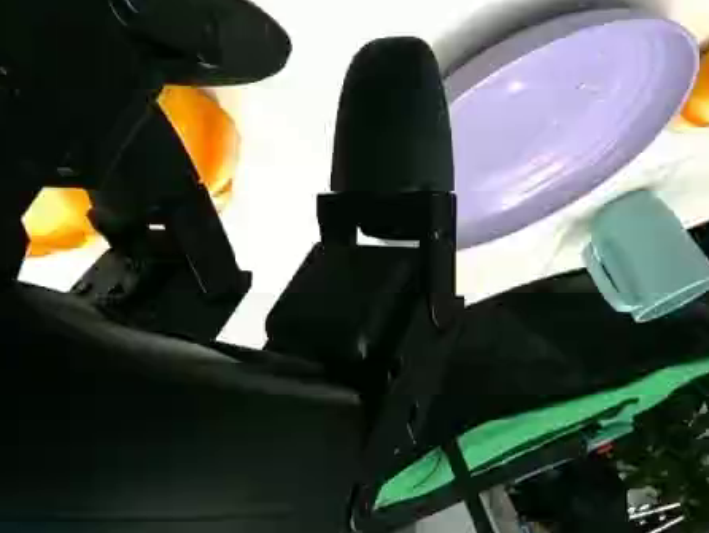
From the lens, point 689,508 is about 329.2 cm away.
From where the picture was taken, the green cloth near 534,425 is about 97.8 cm away.
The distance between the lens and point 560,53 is 29.4 cm.
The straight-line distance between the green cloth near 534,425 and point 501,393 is 12.6 cm.
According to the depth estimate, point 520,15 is 26.2 cm from the camera.
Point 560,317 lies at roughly 95.0 cm from the camera.
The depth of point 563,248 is 57.7 cm.
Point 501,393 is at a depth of 89.9 cm.
